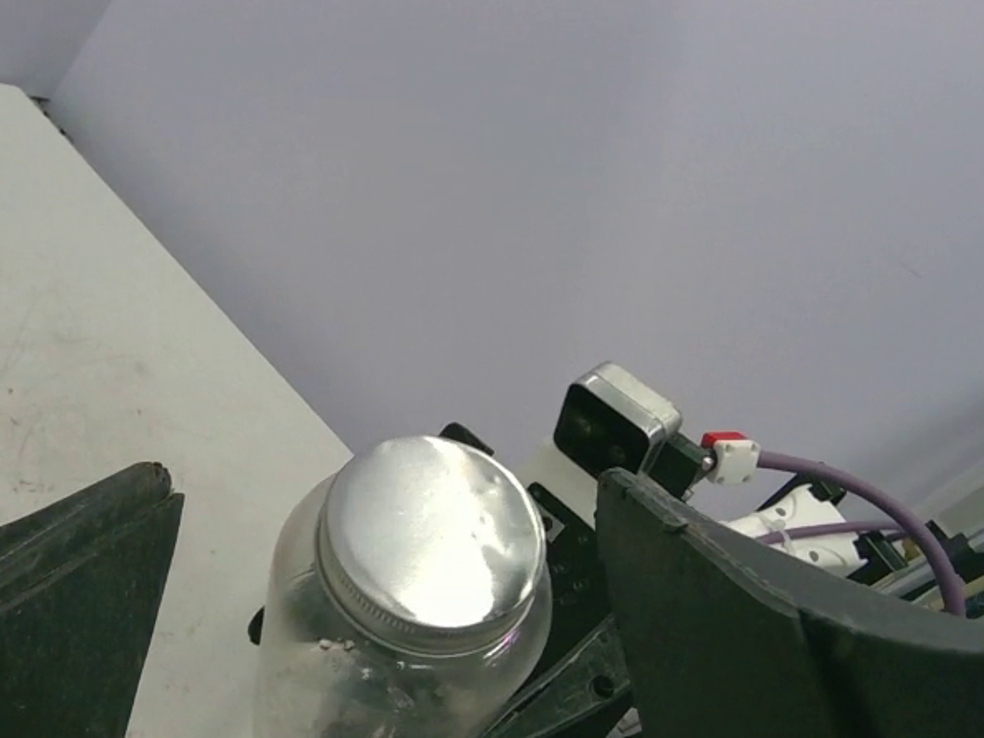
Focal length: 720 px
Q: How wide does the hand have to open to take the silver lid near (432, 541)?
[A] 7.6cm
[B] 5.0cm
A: [B] 5.0cm
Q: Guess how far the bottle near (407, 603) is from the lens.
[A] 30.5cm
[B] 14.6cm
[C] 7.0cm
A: [B] 14.6cm
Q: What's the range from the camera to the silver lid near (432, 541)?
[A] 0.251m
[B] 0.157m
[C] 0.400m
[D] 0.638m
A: [B] 0.157m
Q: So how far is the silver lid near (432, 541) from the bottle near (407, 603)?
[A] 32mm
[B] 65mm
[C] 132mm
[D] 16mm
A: [D] 16mm
